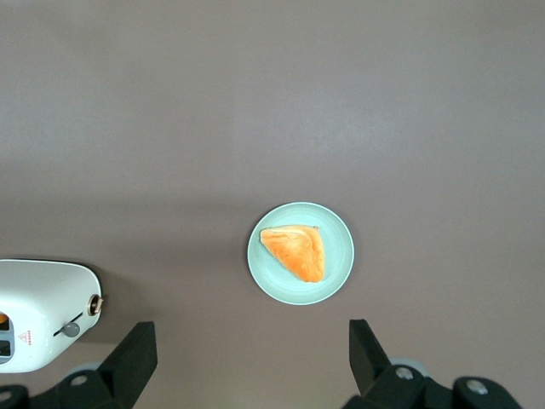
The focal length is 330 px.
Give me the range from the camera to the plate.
about 63.3 centimeters
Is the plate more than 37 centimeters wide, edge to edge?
no
